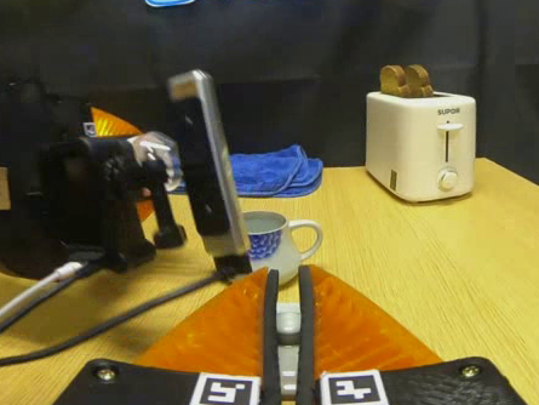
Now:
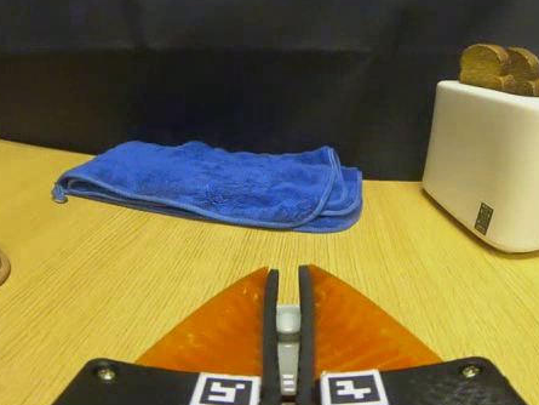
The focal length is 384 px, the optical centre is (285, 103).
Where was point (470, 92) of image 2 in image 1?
[381, 99]
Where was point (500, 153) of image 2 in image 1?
[397, 137]
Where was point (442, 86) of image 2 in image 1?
[369, 97]
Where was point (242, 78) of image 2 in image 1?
[233, 102]
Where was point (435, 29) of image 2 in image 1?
[366, 55]
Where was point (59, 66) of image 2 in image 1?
[101, 102]
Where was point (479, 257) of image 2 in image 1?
[393, 204]
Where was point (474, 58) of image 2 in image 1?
[385, 76]
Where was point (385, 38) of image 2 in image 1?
[329, 66]
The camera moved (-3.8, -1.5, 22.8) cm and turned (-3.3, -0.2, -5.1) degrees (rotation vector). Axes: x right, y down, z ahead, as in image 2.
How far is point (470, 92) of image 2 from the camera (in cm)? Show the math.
In image 1: (381, 99)
Lens distortion: too large to triangulate
Depth by eye ~ 37.4 cm
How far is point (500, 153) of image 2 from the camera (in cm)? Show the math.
In image 1: (397, 137)
Lens distortion: too large to triangulate
Depth by eye ~ 30.6 cm
